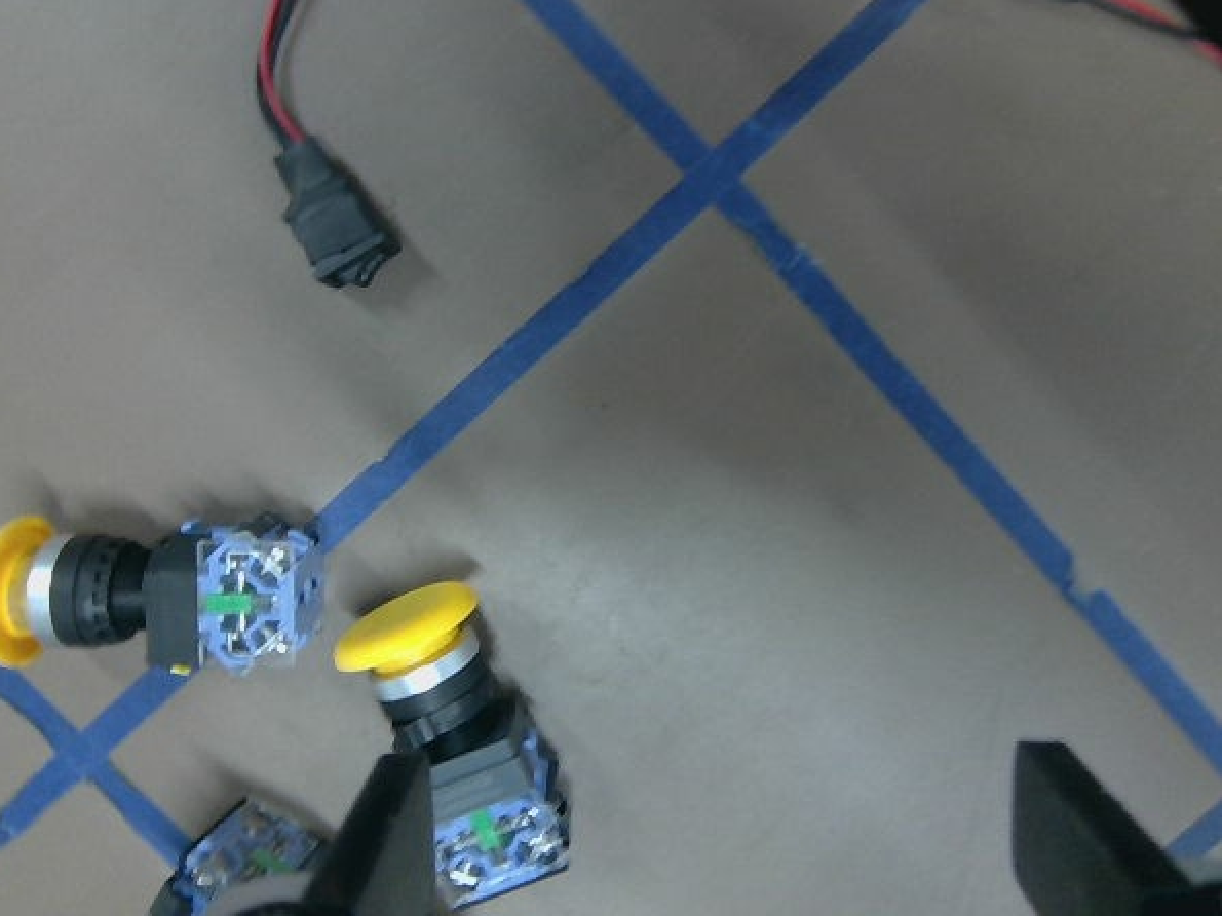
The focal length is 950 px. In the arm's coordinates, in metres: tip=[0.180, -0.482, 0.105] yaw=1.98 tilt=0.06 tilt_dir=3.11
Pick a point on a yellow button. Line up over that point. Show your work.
Yellow button: at (409, 629)
Going straight down, the gripper lands at: (678, 605)
Offset right in the picture ≈ -0.068 m
Offset up in the picture ≈ 0.004 m
Picture right, in the arm's axes = (cos(yaw), sin(yaw)) = (cos(1.98), sin(1.98)) = (-0.398, 0.917)
Picture up, in the arm's axes = (-sin(yaw), cos(yaw)) = (-0.917, -0.398)
Move = offset right × picture right + offset up × picture up = -0.068 × (-0.398, 0.917) + 0.004 × (-0.917, -0.398) = (0.023, -0.064) m
Goal = tip + move = (0.180, -0.482) + (0.023, -0.064) = (0.203, -0.546) m
Distance to move = √(0.023² + (-0.064)²) = 0.068 m
Lined up to begin with (within 0.02 m)? 0.068 ≥ 0.02, so no
